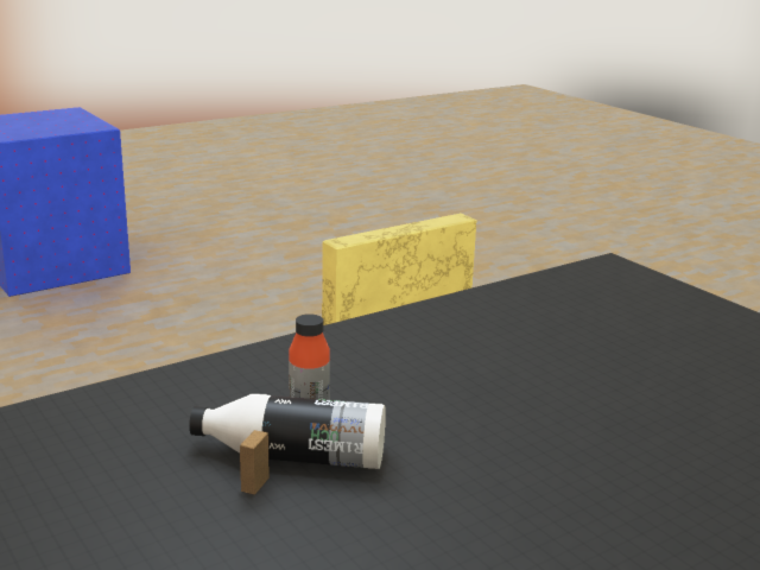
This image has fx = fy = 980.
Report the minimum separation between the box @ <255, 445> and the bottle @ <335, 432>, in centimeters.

0.9

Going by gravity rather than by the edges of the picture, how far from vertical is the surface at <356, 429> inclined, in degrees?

41

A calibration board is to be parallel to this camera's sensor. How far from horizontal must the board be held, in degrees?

68

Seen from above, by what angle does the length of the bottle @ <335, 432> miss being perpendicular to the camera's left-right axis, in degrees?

84

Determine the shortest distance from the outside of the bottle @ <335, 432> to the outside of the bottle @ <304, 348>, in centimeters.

3.1

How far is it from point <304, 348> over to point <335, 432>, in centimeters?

11.5

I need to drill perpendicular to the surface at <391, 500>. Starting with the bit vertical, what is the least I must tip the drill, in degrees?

0

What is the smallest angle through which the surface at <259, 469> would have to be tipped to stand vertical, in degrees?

0

